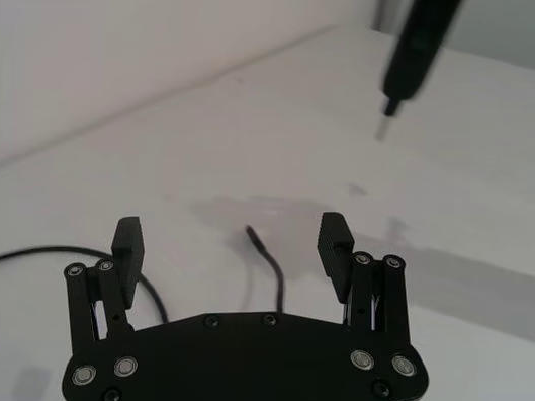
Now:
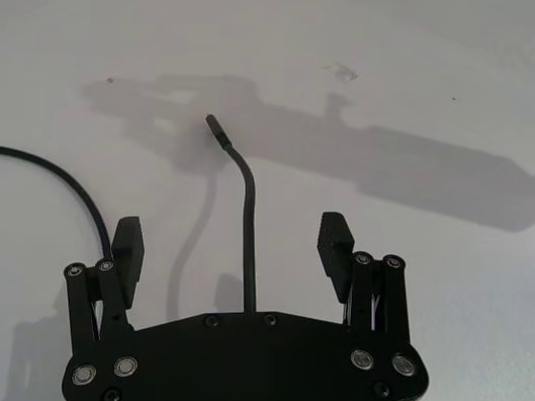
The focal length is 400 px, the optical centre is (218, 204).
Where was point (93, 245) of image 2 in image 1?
hidden
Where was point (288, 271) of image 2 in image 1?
hidden
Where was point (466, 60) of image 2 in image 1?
[484, 184]
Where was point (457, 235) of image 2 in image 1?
[487, 344]
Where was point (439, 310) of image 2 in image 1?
out of view
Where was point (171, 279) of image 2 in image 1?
hidden
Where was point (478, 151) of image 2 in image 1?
[502, 266]
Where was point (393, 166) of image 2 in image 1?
[422, 280]
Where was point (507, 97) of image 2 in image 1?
[526, 217]
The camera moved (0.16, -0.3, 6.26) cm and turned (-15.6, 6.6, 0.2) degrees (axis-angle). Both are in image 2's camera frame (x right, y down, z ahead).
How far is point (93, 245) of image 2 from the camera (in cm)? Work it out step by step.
Match in image 1: hidden, so can't triangulate
Depth ≈ 25.1 cm
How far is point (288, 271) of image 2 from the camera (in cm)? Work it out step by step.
Match in image 1: hidden, so can't triangulate
Depth ≈ 24.6 cm
